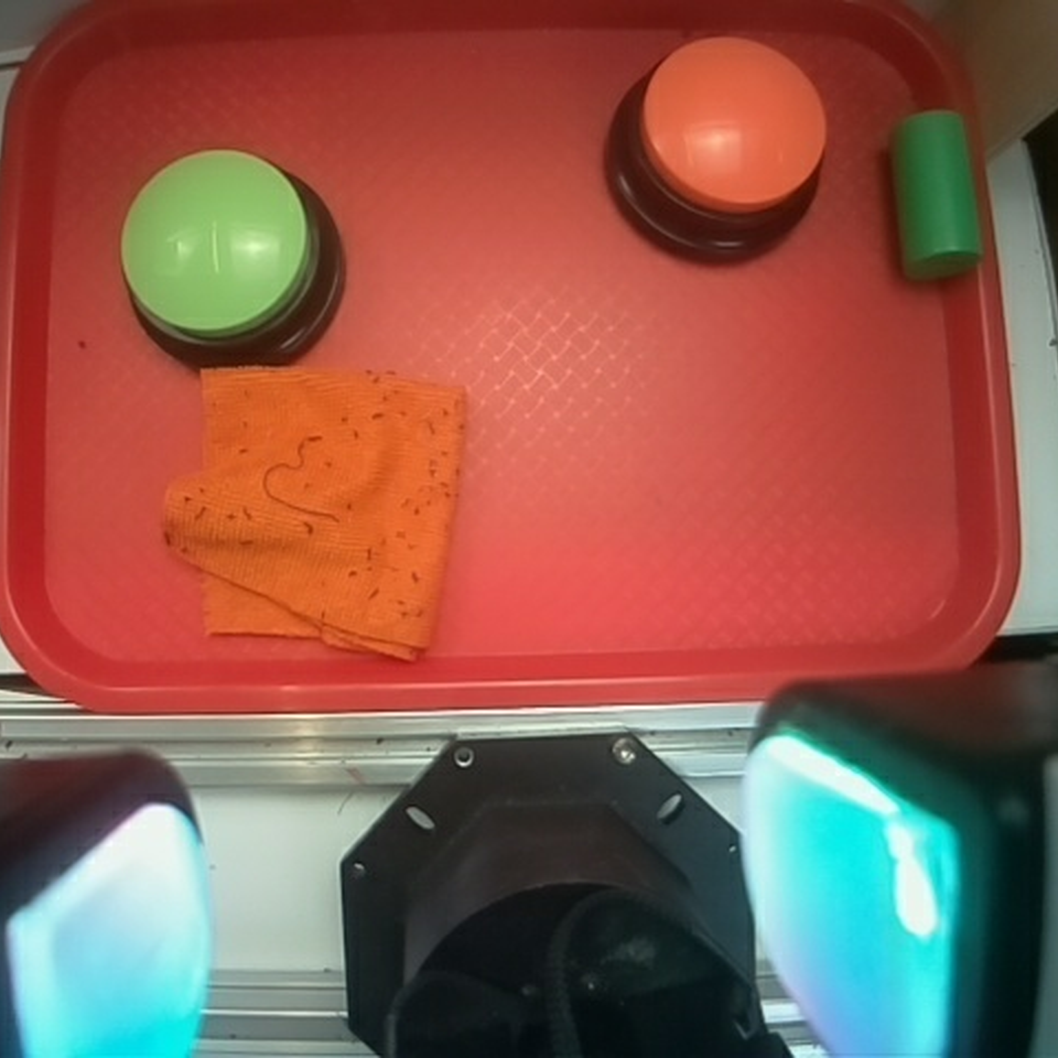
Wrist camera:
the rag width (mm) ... 100
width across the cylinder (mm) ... 31
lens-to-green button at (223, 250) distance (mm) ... 256
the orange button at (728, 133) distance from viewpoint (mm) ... 257
